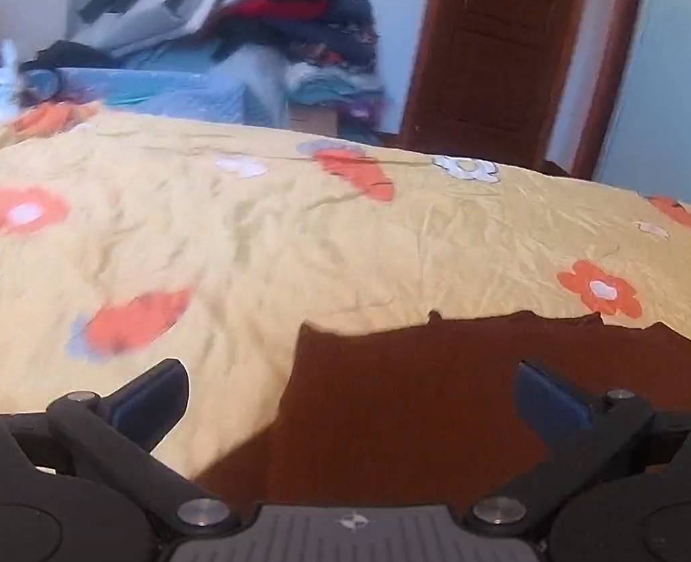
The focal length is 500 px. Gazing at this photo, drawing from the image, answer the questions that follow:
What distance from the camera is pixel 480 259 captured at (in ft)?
1.57

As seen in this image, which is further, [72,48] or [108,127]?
[72,48]

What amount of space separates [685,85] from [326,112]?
1.39 m

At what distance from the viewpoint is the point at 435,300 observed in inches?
15.88

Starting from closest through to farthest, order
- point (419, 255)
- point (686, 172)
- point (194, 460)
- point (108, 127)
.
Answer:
point (194, 460) → point (419, 255) → point (108, 127) → point (686, 172)

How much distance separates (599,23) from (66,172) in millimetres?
2553

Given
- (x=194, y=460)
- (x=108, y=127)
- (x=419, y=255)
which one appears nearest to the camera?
(x=194, y=460)

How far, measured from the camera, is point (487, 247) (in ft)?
1.64

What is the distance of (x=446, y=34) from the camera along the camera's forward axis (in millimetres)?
2199

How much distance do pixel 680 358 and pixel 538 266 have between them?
176 millimetres

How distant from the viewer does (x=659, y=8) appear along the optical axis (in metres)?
1.13

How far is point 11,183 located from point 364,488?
1.456 feet

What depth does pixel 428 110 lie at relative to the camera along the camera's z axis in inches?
93.78

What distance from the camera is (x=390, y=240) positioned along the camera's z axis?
0.48 m

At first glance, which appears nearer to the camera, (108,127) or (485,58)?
(108,127)

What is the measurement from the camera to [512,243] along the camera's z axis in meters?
0.52

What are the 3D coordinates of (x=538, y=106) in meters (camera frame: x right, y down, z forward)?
(1.045, -0.928, 2.453)

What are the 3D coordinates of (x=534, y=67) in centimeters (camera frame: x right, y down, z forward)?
(100.0, -111.5, 234.1)

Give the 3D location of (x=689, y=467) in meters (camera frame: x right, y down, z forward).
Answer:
(0.055, 0.031, 0.063)

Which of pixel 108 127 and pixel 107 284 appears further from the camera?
pixel 108 127

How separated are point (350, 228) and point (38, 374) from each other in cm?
31.2

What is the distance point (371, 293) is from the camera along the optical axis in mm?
397

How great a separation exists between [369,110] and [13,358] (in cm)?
199.1
